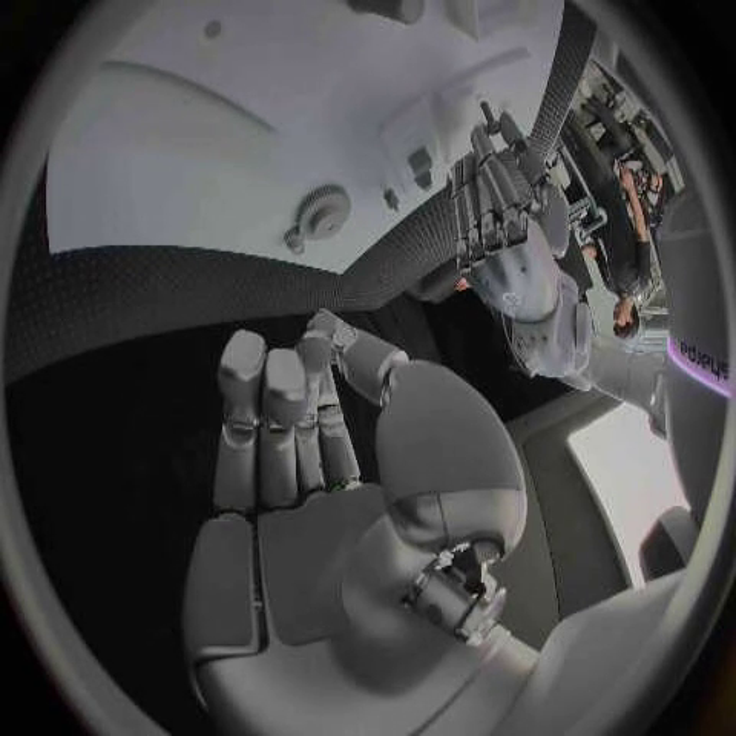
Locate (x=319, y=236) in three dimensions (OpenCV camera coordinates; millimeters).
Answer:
(-47, -115, 207)

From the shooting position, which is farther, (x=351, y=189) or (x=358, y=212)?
(x=358, y=212)

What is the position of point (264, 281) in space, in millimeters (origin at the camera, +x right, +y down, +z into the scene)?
(-136, -95, 256)

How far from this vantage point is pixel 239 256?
19.0 centimetres

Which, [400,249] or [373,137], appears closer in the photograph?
[373,137]

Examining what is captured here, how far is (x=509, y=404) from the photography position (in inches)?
89.74

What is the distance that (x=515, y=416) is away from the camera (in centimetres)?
229.2

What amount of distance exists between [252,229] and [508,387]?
2920 millimetres

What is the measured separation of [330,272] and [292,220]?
156 mm

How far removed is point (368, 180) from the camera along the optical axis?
18.8 centimetres

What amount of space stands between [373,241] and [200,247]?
25.7 centimetres

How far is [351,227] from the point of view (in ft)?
0.838

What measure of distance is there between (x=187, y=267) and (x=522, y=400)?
311.9 cm

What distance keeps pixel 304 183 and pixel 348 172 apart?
0.149ft

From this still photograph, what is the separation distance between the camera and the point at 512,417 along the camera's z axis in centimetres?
230.5

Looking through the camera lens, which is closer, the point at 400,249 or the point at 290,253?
the point at 290,253

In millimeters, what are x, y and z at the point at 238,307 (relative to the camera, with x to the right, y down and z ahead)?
(-186, -71, 270)

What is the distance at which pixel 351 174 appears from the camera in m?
0.170

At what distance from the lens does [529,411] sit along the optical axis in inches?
86.95

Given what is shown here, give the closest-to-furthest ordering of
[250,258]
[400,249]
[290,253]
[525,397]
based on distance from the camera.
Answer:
[250,258] → [290,253] → [400,249] → [525,397]

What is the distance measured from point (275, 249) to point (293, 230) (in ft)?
0.107

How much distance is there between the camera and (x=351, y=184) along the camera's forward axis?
0.185 m

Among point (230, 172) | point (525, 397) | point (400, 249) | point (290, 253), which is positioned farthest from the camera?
point (525, 397)
